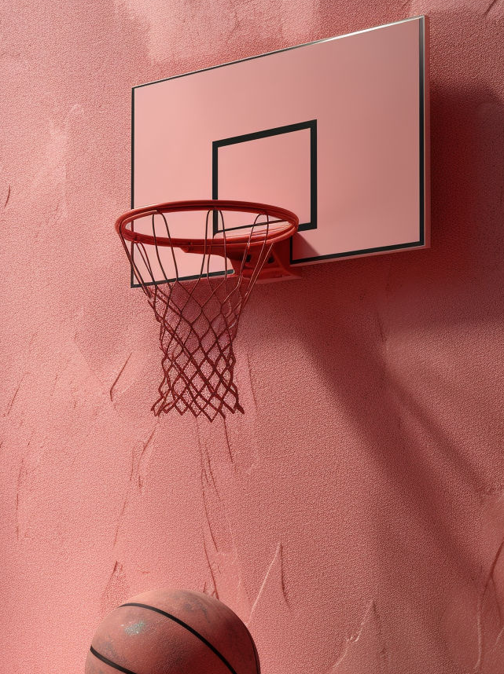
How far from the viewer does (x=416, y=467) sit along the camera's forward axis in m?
3.09

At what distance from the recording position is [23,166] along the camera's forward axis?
4079mm

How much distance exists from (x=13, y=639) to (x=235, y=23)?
228cm

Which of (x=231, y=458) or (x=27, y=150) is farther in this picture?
(x=27, y=150)

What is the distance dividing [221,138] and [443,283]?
2.87 feet

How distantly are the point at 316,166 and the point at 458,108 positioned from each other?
447 mm

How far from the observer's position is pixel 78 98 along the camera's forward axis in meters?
3.97

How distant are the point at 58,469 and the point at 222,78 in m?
1.47

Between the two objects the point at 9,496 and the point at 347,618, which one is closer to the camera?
the point at 347,618

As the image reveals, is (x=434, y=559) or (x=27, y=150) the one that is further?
(x=27, y=150)

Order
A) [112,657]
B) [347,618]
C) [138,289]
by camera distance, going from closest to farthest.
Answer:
[112,657]
[347,618]
[138,289]

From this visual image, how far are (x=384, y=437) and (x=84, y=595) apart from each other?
1.25 meters

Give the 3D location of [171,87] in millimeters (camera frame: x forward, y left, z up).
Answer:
(3600, 265, 824)

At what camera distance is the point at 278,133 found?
11.0ft

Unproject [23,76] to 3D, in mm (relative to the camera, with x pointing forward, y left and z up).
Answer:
(4134, 865, 987)

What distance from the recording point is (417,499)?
3.08 m

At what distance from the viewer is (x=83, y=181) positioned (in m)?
3.91

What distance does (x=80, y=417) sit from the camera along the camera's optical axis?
12.4ft

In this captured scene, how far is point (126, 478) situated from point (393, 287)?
1141 mm

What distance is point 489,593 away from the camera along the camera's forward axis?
293 centimetres

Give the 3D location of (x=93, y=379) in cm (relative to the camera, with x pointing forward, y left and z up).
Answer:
(377, 55, -15)

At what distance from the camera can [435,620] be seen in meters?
3.00

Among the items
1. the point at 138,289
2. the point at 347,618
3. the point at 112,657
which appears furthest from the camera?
the point at 138,289
